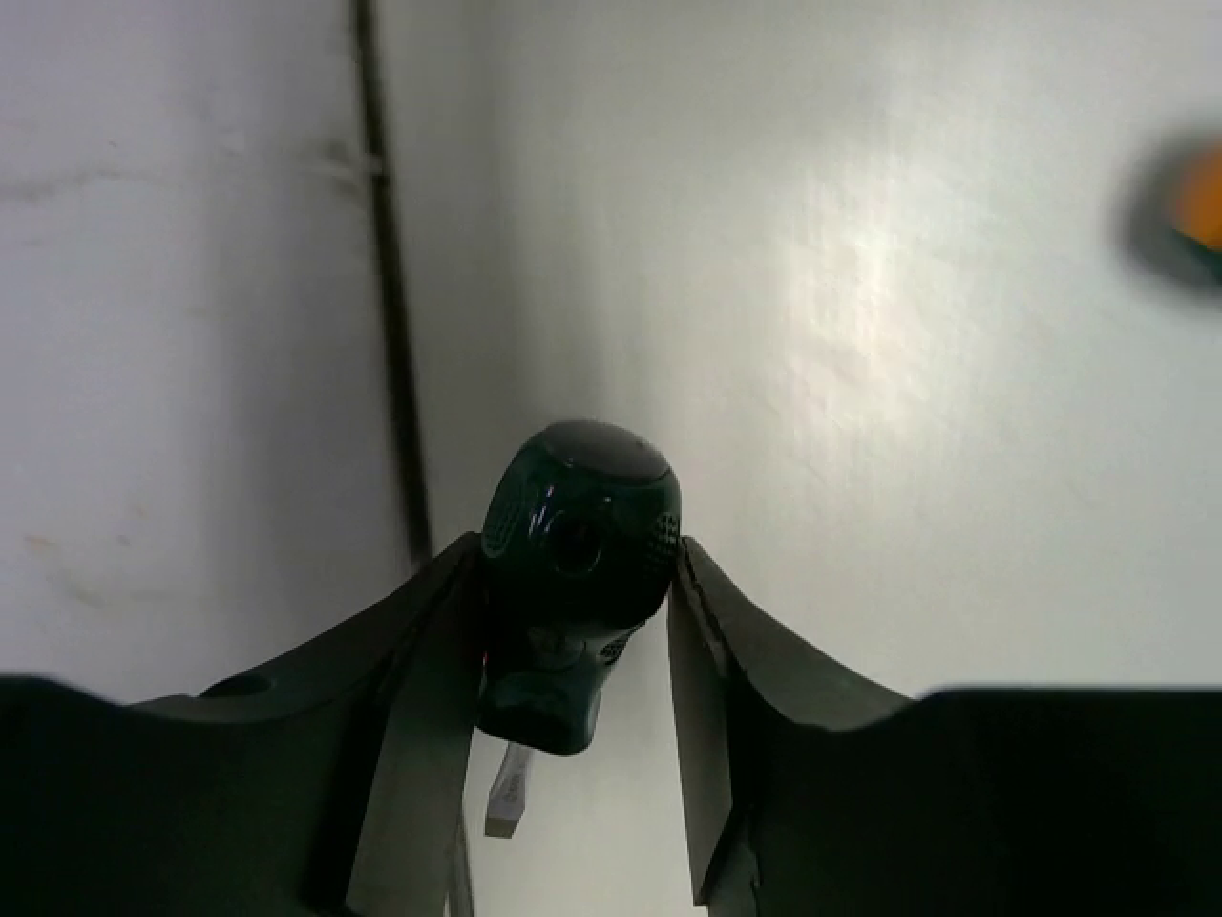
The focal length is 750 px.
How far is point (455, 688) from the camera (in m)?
0.109
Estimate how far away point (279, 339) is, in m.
0.172
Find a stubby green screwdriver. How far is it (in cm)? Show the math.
Location: (575, 598)
Edge pixels: (515, 741), (619, 428)
Span in the image = √((619 - 515)² + (741 - 428)²) = 330 px
True span ≈ 5.9 cm
Distance from the camera = focal length × true span / span in the image = 750 × 5.9 / 330 = 13.4 cm
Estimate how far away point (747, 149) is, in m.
0.159
